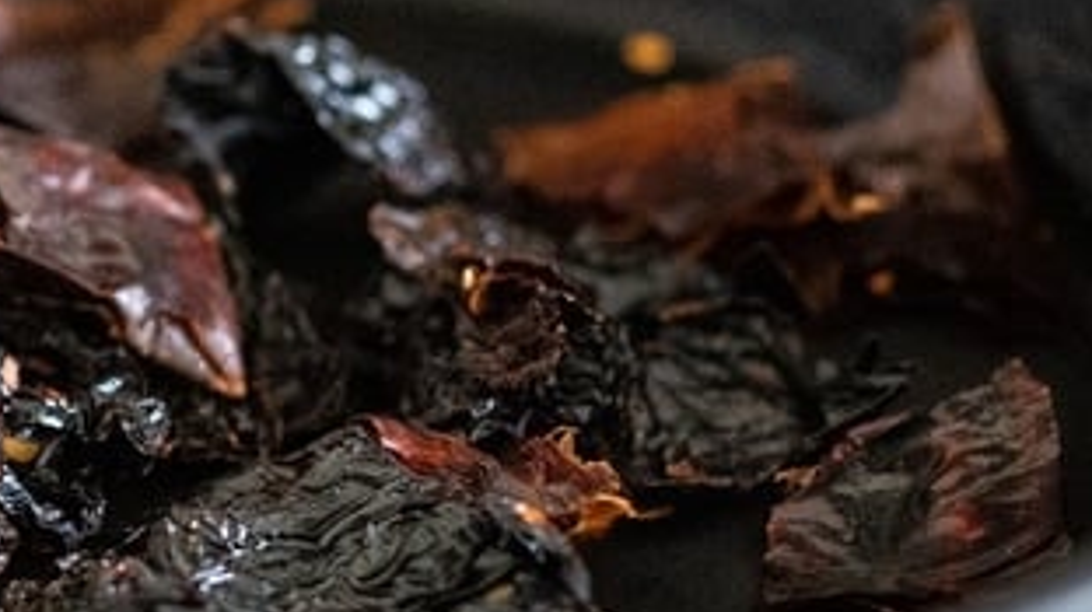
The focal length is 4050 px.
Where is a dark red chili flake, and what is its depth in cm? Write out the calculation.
Pixel: (918, 508)
Edges: (764, 596), (1055, 431)
Size in the image = sqrt((1055 - 764)^2 + (596 - 431)^2) = 335 px
Real size ≈ 3.9 cm
Distance = focal length * real size / size in the image = 4050 * 3.9 / 335 = 47.1 cm
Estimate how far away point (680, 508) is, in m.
0.50
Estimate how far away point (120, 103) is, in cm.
56.7
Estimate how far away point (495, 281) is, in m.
0.52
